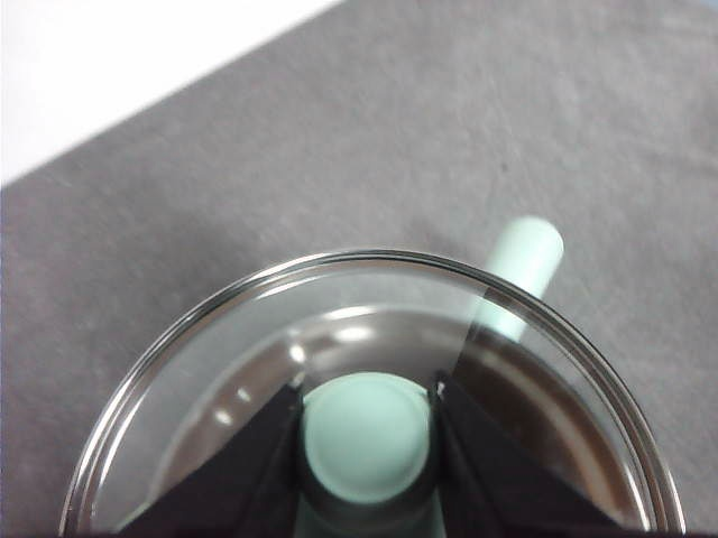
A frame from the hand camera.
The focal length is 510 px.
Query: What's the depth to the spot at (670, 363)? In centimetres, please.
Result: 34.4 cm
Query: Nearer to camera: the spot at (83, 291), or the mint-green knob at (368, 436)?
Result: the mint-green knob at (368, 436)
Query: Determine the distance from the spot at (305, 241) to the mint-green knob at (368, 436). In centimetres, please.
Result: 30.5 cm
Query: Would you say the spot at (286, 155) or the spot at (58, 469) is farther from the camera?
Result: the spot at (286, 155)
